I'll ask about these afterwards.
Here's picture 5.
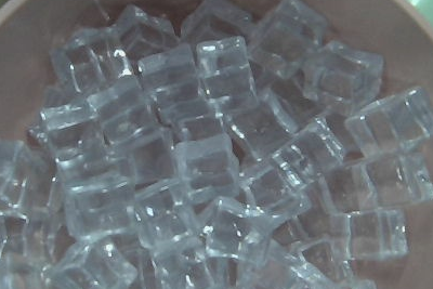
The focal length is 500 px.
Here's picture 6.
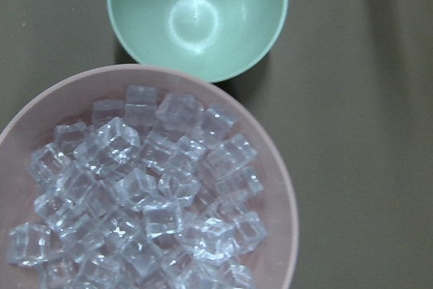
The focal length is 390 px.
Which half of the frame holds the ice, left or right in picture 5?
right
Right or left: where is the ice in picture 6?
left
